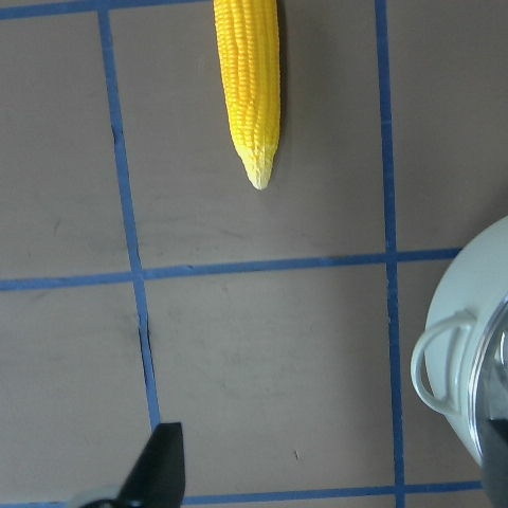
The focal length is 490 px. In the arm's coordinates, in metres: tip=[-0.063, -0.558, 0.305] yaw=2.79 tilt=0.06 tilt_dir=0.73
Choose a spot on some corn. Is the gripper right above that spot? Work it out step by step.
Corn: pixel (247, 23)
Where the gripper would land: (313, 265)
Offset right in the picture ~ -0.053 m
Offset up in the picture ~ 0.201 m
Picture right, in the arm's axes = (cos(yaw), sin(yaw)) = (cos(2.79), sin(2.79)) = (-0.939, 0.344)
Picture up, in the arm's axes = (-sin(yaw), cos(yaw)) = (-0.344, -0.939)
Move = offset right * picture right + offset up * picture up = -0.053 * (-0.939, 0.344) + 0.201 * (-0.344, -0.939) = (-0.019, -0.207) m
New position = tip + move = (-0.063, -0.558) + (-0.019, -0.207) = (-0.082, -0.765) m
Distance to move = sqrt((-0.019)**2 + (-0.207)**2) = 0.208 m
Lined up (within 0.02 m)? 0.208 >= 0.02, so no
